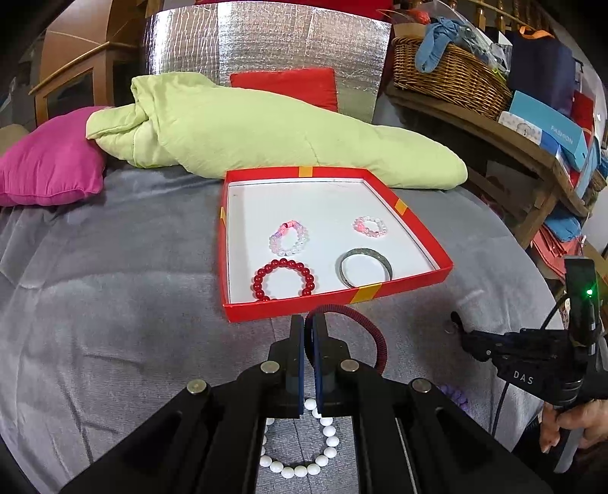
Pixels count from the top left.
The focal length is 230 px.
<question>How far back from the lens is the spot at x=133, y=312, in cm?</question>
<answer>19.0</answer>
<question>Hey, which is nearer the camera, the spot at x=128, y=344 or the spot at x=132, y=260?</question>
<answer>spot at x=128, y=344</answer>
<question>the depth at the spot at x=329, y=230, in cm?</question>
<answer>30.4</answer>
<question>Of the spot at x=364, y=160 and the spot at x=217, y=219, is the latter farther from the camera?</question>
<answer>No.</answer>
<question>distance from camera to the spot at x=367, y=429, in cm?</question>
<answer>4.9</answer>
